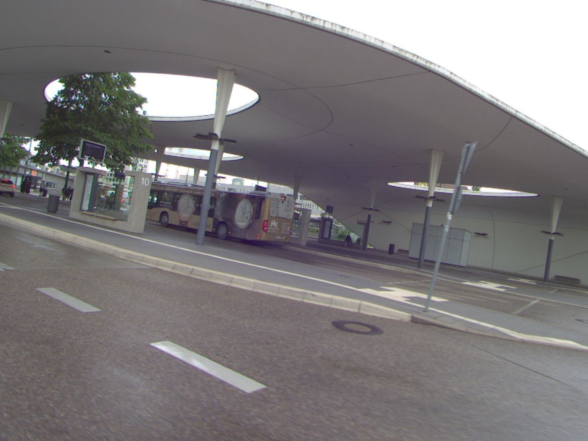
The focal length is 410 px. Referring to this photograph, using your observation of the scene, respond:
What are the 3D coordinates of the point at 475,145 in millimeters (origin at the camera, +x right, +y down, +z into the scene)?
(3560, -1411, 8002)

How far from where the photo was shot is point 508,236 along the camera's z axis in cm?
4219

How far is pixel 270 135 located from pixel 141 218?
40.1 ft

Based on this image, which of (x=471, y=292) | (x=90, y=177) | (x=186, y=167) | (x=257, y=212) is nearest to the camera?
(x=471, y=292)

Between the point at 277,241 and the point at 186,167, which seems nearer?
the point at 277,241

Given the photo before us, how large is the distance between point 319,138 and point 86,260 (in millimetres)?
18274

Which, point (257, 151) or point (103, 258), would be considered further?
point (257, 151)

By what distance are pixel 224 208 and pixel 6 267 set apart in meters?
17.3

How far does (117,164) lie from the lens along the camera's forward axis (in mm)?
26299

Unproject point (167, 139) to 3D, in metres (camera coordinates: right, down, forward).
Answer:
(-10.80, -6.66, 35.73)

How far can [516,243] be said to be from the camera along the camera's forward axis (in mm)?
41666

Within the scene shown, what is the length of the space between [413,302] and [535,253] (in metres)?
37.4

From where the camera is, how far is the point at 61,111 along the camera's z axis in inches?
967

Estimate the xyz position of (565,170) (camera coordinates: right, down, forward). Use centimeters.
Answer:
(1609, -286, 2401)

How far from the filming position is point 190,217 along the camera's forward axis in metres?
27.0

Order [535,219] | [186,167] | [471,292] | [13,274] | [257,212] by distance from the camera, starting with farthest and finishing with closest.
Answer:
1. [186,167]
2. [535,219]
3. [257,212]
4. [471,292]
5. [13,274]

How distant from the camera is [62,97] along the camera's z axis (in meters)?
24.8

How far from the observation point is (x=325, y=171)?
3795 centimetres

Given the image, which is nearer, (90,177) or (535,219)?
(90,177)

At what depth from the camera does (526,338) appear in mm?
7786

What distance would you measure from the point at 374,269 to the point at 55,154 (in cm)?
1772

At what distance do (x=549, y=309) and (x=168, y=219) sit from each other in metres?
22.9

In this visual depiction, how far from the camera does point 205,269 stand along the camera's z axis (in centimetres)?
996
